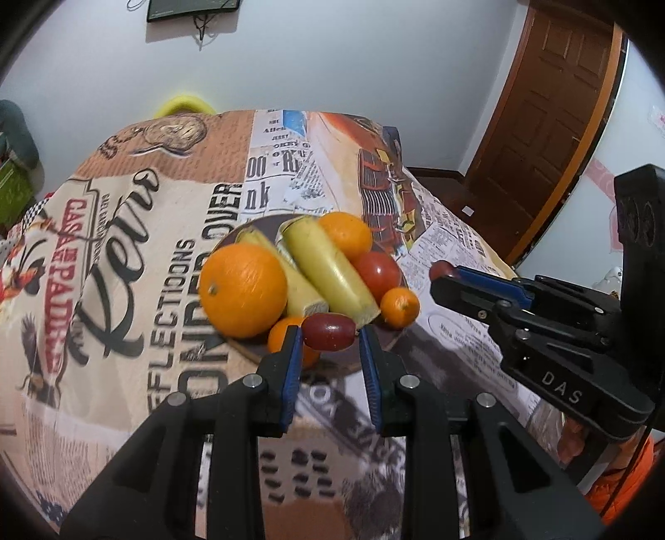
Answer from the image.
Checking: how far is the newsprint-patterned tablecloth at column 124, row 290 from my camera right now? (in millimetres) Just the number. 186
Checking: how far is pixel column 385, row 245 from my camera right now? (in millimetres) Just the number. 307
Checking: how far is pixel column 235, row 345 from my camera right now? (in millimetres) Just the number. 185
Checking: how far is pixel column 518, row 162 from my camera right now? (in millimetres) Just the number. 1411
